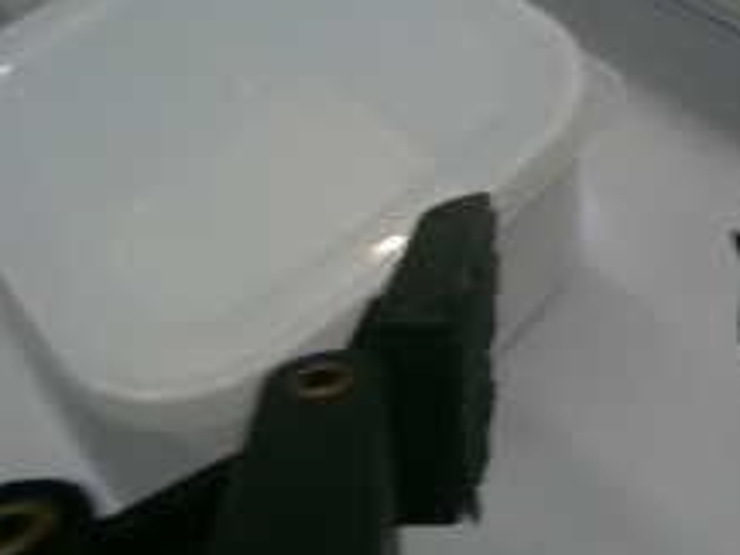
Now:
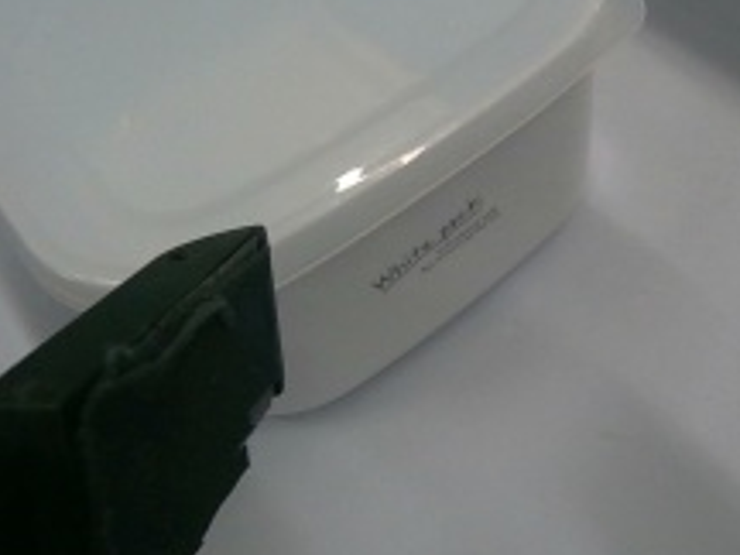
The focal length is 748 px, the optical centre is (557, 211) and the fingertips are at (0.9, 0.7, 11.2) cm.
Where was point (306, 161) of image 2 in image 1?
[329, 255]
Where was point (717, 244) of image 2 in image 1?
[706, 296]
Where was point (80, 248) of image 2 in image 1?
[112, 362]
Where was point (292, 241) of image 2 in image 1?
[320, 336]
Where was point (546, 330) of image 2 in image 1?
[546, 391]
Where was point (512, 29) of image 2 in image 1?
[501, 121]
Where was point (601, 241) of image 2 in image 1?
[595, 298]
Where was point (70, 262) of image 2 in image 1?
[102, 376]
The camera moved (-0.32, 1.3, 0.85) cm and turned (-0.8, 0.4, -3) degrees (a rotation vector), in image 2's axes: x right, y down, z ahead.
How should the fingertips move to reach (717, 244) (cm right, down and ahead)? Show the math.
Same point in image 1: (706, 296)
Lens distortion: small
With the camera's turn undone = (706, 296) rotated by (0.8, -0.4, 3) degrees = (696, 293)
Parallax in y = 293 - 244 = 49 px
Pixels from centre = 293 - 211 = 82 px
Depth = (focal length * move down - pixels from centre * move ahead) / parallax = (748 * 1.3 - 82 * 0.85) / 49 = (972.4 - 69.7) / 49 = 902.7 / 49 = 18.4 cm
Right of the camera = (x - centre x) * depth / focal length = (717 - 557) * 18.4 / 748 = 3.9 cm
Down from the camera = (y - centre y) * depth / focal length = (244 - 211) * 18.4 / 748 = 0.8 cm
Offset = (right, down, depth) - fingertips = (3.9, 0.8, 18.4) - (0.9, 0.7, 11.2) = (3.0, 0.1, 7.2) cm
Would closing now pinch that exact spot? no
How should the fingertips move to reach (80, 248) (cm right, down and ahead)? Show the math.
Same point in image 1: (112, 362)
Lens distortion: small
With the camera's turn undone = (112, 362) rotated by (0.8, -0.4, 3) degrees = (99, 328)
Parallax in y = 328 - 248 = 80 px
Pixels from centre = 328 - 211 = 117 px
Depth = (focal length * move down - pixels from centre * move ahead) / parallax = (748 * 1.3 - 117 * 0.85) / 80 = (972.4 - 99.45) / 80 = 872.95 / 80 = 10.9 cm
Right of the camera = (x - centre x) * depth / focal length = (80 - 557) * 10.9 / 748 = -7.0 cm
Down from the camera = (y - centre y) * depth / focal length = (248 - 211) * 10.9 / 748 = 0.5 cm
Offset = (right, down, depth) - fingertips = (-7.0, 0.5, 10.9) - (0.9, 0.7, 11.2) = (-7.9, -0.2, -0.3) cm
Would closing now pinch that exact spot? no
